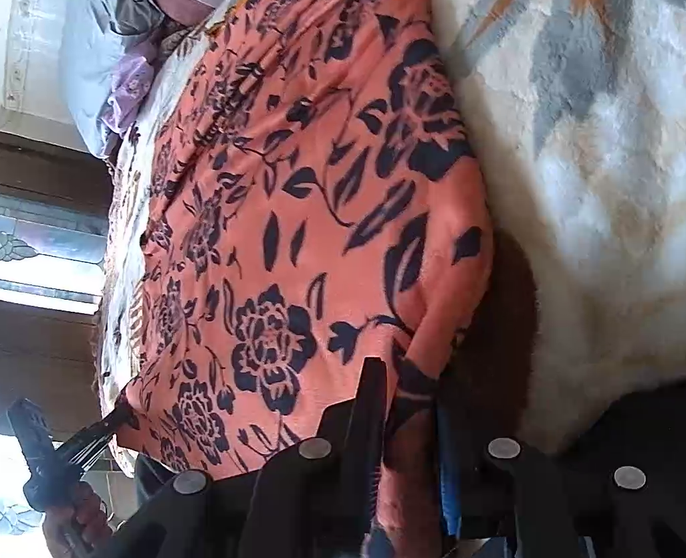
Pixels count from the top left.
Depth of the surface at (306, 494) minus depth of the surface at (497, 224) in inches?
-2.3

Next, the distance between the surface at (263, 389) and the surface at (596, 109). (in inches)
8.3

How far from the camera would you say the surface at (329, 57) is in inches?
8.9

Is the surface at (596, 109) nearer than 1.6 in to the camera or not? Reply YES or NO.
NO

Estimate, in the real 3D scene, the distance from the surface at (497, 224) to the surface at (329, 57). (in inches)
6.5

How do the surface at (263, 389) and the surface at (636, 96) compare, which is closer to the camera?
surface at (636, 96)

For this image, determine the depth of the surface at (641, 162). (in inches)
3.5

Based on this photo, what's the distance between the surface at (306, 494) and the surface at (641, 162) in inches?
4.6

